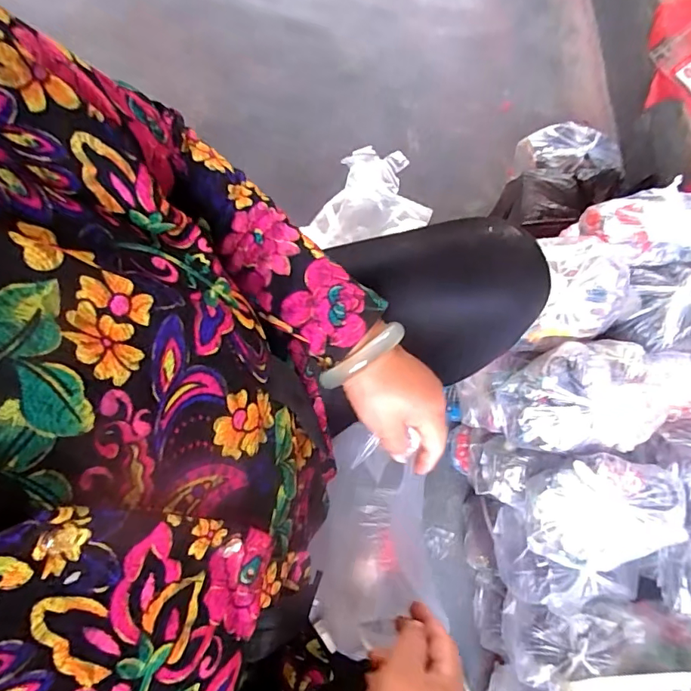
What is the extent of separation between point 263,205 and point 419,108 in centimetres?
76.0

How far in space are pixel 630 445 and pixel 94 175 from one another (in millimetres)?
613

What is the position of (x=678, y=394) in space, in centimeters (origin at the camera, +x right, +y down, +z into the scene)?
(43.2, 6.4, 63.4)

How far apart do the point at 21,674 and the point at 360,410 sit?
0.251 metres

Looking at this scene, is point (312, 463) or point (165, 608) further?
point (312, 463)

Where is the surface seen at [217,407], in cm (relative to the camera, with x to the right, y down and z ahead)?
(-6.3, 3.1, 24.5)

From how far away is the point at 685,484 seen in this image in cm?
58.7

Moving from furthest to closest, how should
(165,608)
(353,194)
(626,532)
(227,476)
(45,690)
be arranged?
1. (353,194)
2. (626,532)
3. (227,476)
4. (165,608)
5. (45,690)

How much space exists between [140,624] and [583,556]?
21.39 inches

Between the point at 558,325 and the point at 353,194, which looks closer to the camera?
the point at 558,325

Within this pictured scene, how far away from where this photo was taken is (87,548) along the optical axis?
183mm

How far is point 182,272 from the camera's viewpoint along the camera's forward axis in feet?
0.842

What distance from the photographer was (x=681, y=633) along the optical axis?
60.7 centimetres

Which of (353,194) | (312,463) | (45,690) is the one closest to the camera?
(45,690)

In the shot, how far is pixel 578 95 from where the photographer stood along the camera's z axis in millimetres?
1014

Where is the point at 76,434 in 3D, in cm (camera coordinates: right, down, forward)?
(-10.0, 3.3, 18.4)

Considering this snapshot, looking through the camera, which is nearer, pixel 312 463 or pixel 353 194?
pixel 312 463

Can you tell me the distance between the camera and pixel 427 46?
1.069 m

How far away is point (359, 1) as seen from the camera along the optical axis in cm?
112.1

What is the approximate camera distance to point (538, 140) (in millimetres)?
895

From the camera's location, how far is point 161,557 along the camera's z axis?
20.8cm

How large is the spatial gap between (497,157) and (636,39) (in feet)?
1.014

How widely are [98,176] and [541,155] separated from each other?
2.761ft
